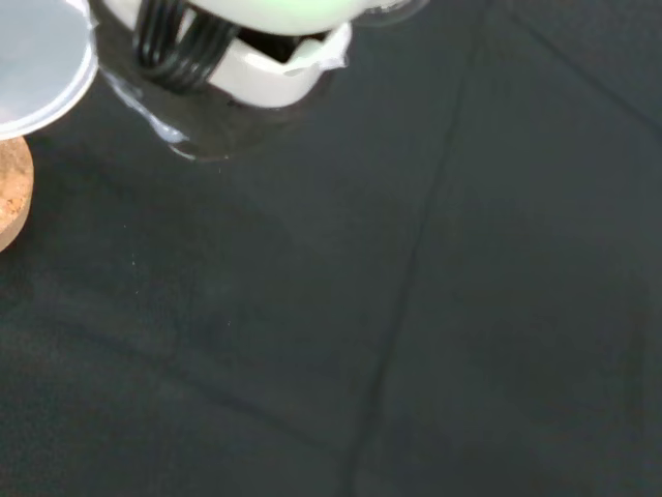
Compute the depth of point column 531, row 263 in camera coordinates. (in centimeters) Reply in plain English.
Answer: The camera is separated from point column 531, row 263 by 47.3 cm.
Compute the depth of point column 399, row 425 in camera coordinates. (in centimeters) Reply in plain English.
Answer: The camera is separated from point column 399, row 425 by 37.5 cm.
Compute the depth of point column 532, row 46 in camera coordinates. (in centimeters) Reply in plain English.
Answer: The camera is separated from point column 532, row 46 by 56.2 cm.
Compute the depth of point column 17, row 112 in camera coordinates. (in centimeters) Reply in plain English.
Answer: The camera is separated from point column 17, row 112 by 18.3 cm.
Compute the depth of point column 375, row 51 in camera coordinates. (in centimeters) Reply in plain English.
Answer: The camera is separated from point column 375, row 51 by 46.6 cm.
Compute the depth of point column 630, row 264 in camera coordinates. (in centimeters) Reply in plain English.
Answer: The camera is separated from point column 630, row 264 by 52.9 cm.
